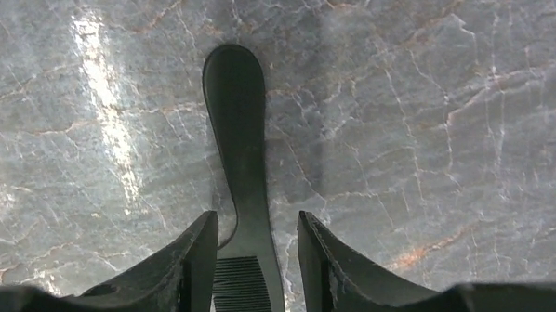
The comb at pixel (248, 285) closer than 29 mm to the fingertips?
no

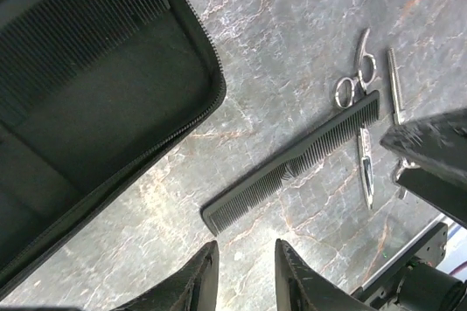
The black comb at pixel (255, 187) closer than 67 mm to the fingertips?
no

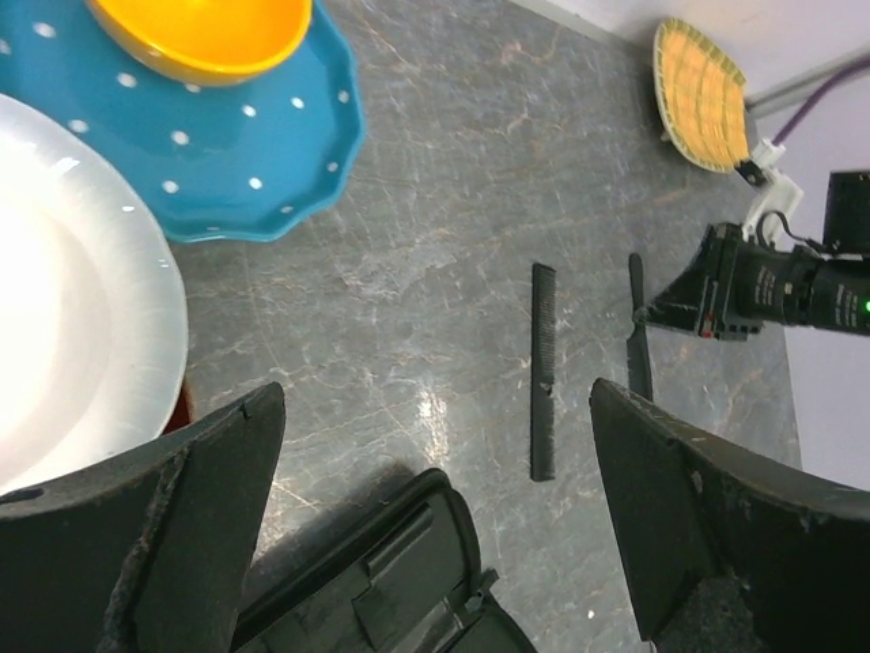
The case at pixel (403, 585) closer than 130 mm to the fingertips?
no

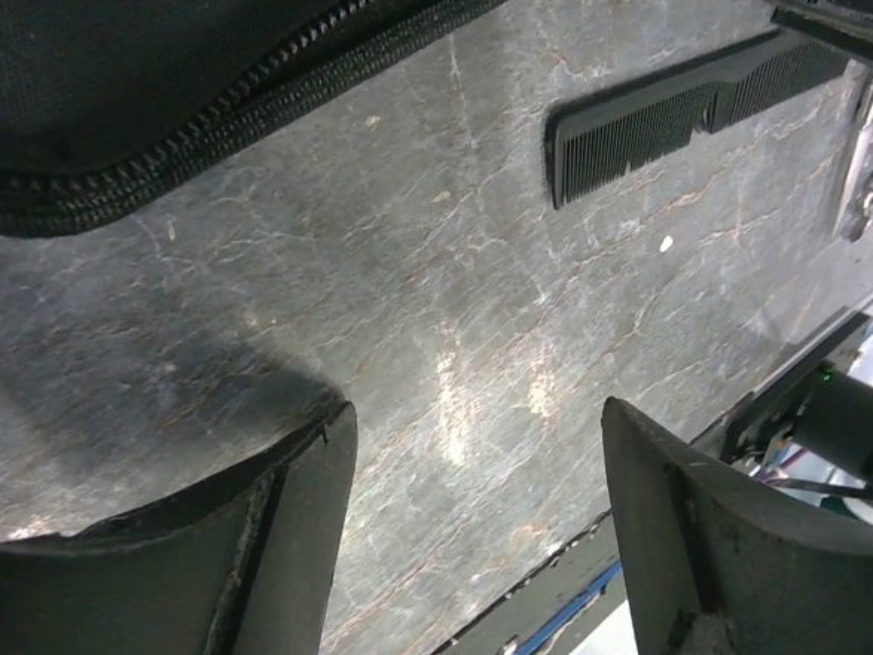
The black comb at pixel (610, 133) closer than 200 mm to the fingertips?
yes

